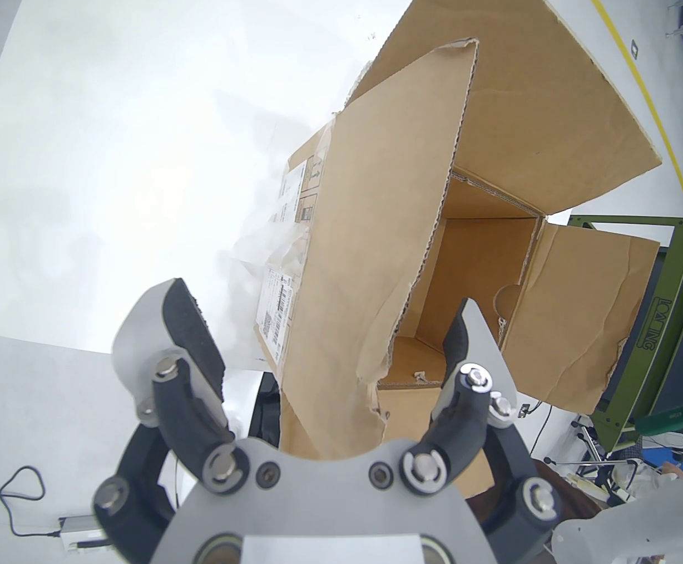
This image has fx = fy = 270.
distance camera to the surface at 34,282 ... 0.250 m
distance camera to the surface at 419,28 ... 0.144 m
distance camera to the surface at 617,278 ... 0.298 m
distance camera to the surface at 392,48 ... 0.156 m
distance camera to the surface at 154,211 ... 0.292 m
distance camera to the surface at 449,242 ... 0.472 m
